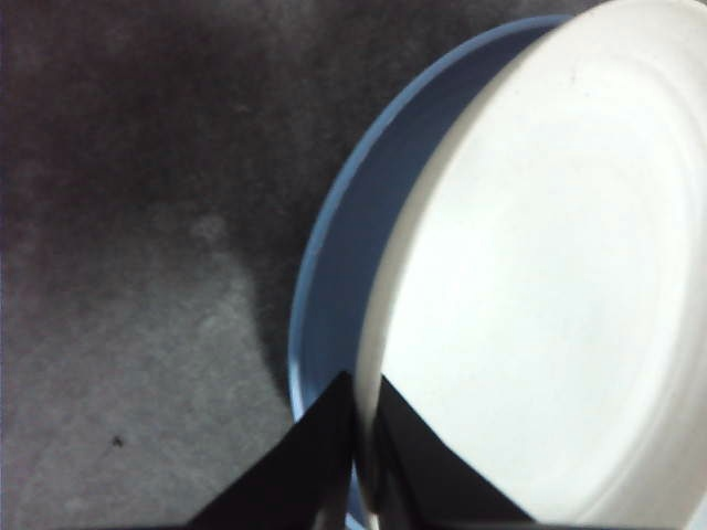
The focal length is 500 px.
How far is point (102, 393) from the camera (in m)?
0.147
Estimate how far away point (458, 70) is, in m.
0.165
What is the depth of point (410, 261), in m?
0.088
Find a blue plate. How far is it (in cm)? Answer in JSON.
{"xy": [344, 244], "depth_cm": 14.9}
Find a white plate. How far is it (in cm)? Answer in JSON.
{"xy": [552, 287], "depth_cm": 15.3}
